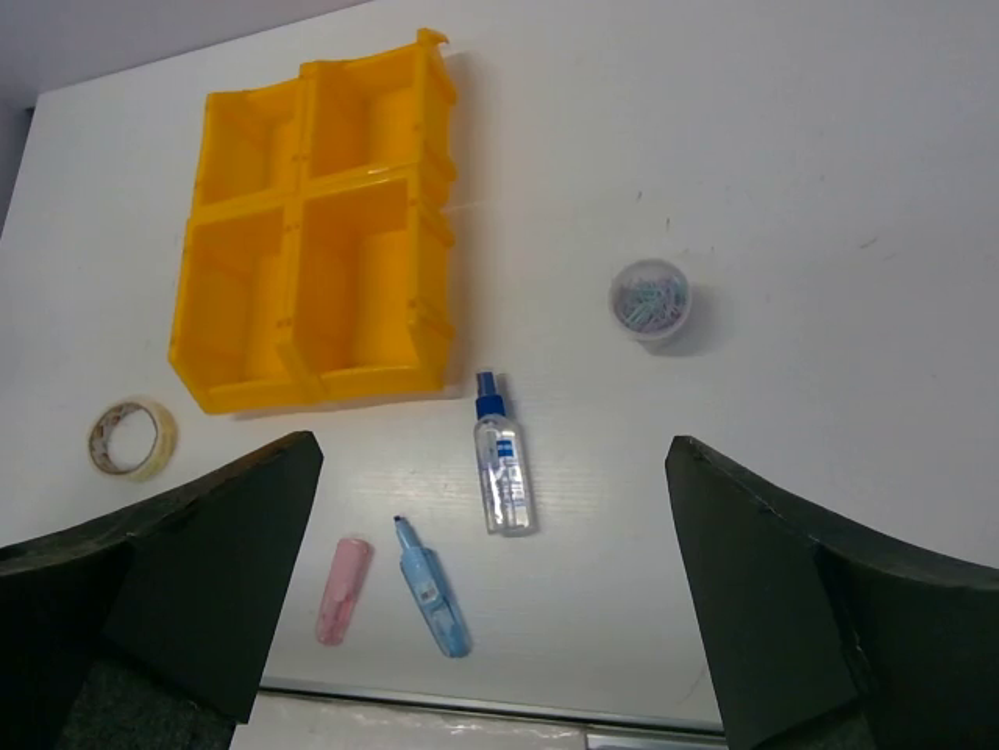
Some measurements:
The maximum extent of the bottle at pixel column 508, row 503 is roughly 5.1 in.
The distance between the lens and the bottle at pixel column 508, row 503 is 18.1 in.
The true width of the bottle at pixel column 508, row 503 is 1.4 in.
